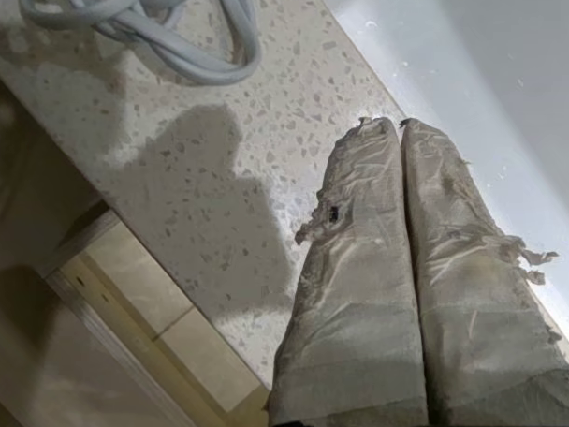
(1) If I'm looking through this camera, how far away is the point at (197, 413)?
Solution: 30.3 inches.
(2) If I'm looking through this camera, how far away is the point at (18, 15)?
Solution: 9.9 inches.
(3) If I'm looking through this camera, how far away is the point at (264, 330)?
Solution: 11.0 inches.
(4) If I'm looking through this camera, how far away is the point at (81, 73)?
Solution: 10.2 inches.
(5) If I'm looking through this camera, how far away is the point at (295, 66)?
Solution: 11.1 inches.
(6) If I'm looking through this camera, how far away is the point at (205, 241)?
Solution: 10.7 inches.
